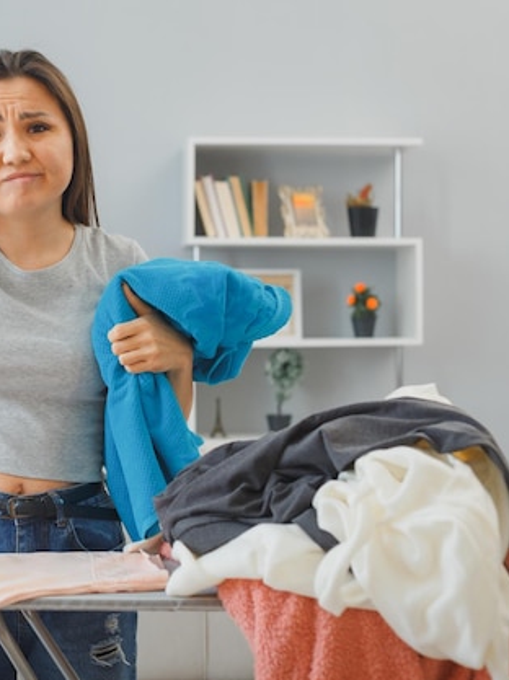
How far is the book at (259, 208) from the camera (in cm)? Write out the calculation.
Endpoints: (259, 179), (259, 237)
True span ≈ 20.2 cm
Apparent span = 237 − 179 = 58 px
Focal length ≈ 1350 px
Distance = focal length × true span ÷ apparent span = 1350 × 20.2 ÷ 58 = 470.2 cm
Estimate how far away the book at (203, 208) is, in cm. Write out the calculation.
Endpoints: (196, 179), (211, 237)
True span ≈ 20.9 cm
Apparent span = √((211 − 196)² + (237 − 179)²) = 60 px
Distance = focal length × true span ÷ apparent span = 1350 × 20.9 ÷ 60 = 470.2 cm
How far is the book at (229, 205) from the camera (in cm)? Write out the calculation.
Endpoints: (220, 180), (236, 238)
True span ≈ 20.6 cm
Apparent span = √((236 − 220)² + (238 − 180)²) = 60 px
Distance = focal length × true span ÷ apparent span = 1350 × 20.6 ÷ 60 = 463.5 cm
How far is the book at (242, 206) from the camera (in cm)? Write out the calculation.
Endpoints: (233, 175), (249, 237)
True span ≈ 22.1 cm
Apparent span = √((249 − 233)² + (237 − 175)²) = 64 px
Distance = focal length × true span ÷ apparent span = 1350 × 22.1 ÷ 64 = 466.2 cm
